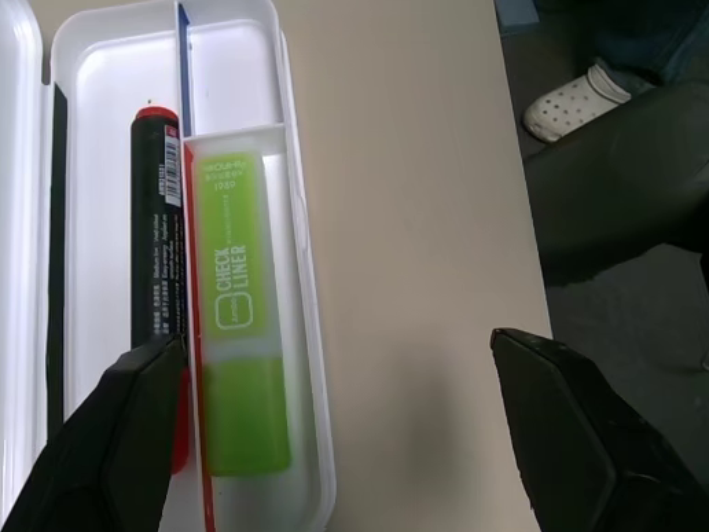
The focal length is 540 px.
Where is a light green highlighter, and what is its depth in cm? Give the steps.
Position in the image: (242, 322)
Edges: (225, 156), (250, 474)
Size in the image = sqrt((250 - 225)**2 + (474 - 156)**2) = 319 px
True size ~ 10.4 cm
Depth = focal length * true size / size in the image = 540 * 10.4 / 319 = 17.6 cm
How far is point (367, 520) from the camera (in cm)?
16.3
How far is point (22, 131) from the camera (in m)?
0.185
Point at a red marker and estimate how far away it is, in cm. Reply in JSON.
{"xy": [160, 261], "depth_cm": 17.1}
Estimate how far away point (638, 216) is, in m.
0.319
